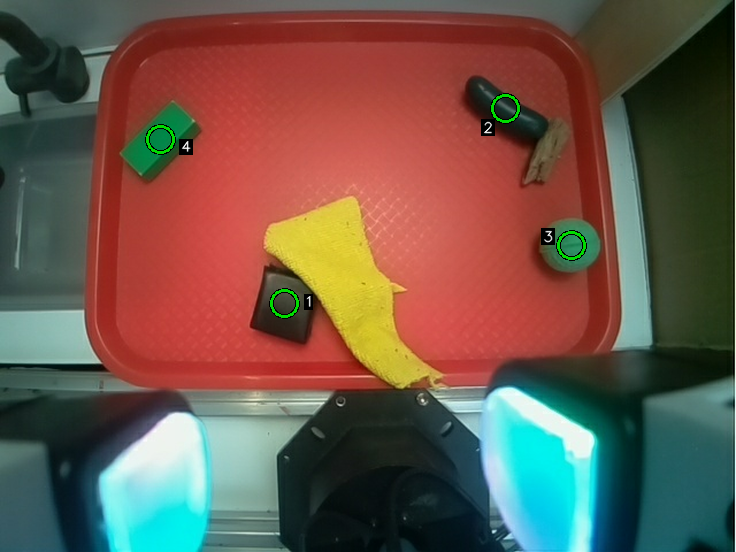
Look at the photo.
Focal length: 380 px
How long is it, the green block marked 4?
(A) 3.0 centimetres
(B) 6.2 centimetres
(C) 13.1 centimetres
B
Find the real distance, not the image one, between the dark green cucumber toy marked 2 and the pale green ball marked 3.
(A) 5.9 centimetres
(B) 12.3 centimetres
B
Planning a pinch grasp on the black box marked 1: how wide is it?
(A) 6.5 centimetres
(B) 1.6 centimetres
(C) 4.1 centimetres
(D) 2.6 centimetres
C
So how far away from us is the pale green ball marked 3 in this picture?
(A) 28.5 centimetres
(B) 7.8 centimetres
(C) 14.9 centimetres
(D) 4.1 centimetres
A
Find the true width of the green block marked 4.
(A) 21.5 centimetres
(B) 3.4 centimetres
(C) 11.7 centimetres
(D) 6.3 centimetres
B
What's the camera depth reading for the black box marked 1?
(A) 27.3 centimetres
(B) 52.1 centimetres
A
